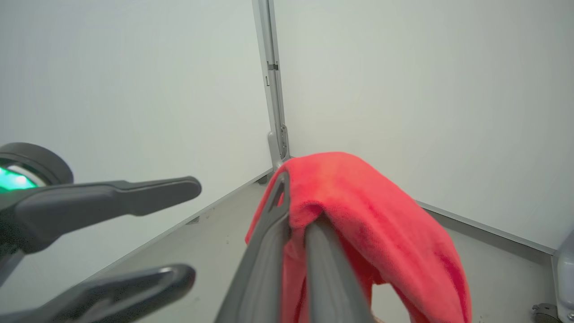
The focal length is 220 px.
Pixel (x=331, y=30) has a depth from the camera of 27.1 inches.
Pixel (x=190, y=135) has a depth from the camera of 26.8 inches.
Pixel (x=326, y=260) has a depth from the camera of 2.5 inches.
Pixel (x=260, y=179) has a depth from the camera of 40.3 inches.
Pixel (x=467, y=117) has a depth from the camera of 21.4 inches.
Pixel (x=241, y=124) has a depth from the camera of 31.6 inches.
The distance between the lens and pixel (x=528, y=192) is 20.3 inches.
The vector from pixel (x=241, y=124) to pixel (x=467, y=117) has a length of 26.4 inches.
